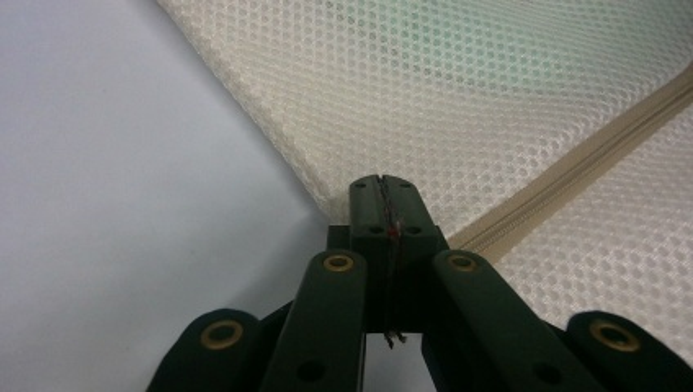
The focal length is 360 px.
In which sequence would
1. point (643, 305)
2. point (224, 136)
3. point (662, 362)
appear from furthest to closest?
point (224, 136) → point (643, 305) → point (662, 362)

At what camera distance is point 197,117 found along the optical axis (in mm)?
130

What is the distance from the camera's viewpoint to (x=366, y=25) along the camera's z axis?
0.149 meters

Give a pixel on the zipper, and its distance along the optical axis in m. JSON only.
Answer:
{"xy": [572, 154], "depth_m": 0.120}

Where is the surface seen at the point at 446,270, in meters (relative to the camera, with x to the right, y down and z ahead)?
(0.019, 0.014, 0.068)

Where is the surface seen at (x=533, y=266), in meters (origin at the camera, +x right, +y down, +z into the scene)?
(0.053, 0.020, 0.100)

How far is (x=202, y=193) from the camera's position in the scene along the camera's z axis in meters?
0.118

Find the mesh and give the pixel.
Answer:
(456, 98)

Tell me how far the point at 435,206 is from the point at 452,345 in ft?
0.160

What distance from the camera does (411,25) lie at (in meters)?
0.151

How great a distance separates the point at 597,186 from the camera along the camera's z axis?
0.119 m

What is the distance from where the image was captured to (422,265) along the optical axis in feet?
0.247

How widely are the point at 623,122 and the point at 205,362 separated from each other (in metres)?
0.157

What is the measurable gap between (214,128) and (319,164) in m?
0.045

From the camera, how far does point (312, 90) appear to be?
0.129 meters

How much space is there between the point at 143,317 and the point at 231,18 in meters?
0.114

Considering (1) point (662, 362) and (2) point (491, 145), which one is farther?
(2) point (491, 145)

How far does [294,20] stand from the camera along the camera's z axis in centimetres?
14.6

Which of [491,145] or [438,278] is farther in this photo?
[491,145]
